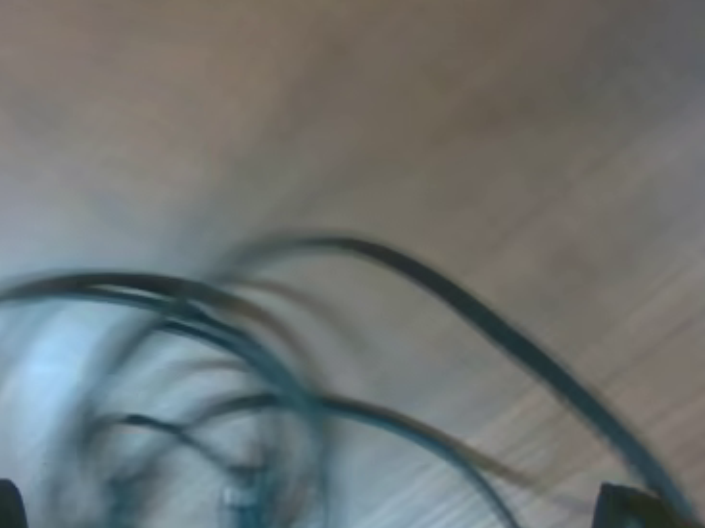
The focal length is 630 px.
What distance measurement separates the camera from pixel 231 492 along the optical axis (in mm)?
215

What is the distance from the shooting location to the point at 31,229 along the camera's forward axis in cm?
19.7

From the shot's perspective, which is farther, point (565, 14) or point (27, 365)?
point (27, 365)

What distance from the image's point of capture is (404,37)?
0.169 m

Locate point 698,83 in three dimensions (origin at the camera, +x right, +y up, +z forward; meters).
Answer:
(0.088, 0.046, 0.164)

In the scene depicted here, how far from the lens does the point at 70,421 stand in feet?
0.705

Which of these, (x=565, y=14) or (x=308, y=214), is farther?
(x=308, y=214)

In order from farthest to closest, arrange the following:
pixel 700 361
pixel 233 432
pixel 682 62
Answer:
1. pixel 233 432
2. pixel 700 361
3. pixel 682 62

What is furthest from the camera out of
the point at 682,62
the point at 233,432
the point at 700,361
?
the point at 233,432

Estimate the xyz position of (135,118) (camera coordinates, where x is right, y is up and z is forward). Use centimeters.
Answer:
(-6.5, 4.3, 18.3)

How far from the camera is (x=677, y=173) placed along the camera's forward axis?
17.1cm

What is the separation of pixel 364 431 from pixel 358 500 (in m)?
0.027

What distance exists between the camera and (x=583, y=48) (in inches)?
6.49

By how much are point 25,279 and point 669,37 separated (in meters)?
0.202

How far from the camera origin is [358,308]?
191 mm

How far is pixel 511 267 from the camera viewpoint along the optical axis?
182 mm

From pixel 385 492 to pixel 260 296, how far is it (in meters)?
0.079

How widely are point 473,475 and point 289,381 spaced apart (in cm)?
6.7

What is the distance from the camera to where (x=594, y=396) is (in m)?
0.190

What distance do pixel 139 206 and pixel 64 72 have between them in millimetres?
45

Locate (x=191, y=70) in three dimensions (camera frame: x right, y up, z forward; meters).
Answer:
(-0.046, 0.055, 0.177)

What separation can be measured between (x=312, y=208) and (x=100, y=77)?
0.240 feet

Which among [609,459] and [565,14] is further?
[609,459]
